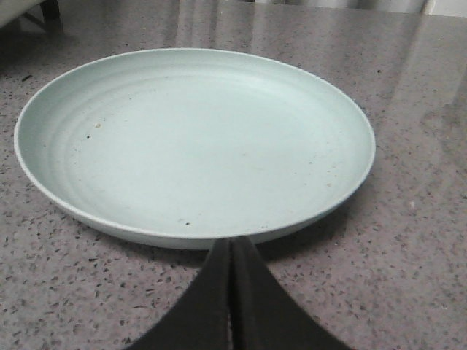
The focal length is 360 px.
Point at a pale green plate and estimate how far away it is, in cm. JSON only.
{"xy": [189, 138], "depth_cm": 23.7}
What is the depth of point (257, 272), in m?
0.09
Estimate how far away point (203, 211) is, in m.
0.18
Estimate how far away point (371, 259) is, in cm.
17.2
